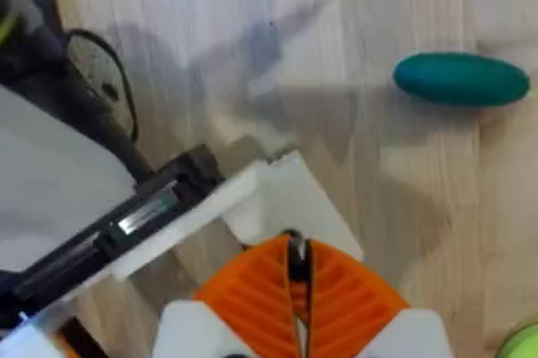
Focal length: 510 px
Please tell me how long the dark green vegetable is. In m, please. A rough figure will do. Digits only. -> 0.09
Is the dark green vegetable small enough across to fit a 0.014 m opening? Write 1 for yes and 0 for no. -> 0
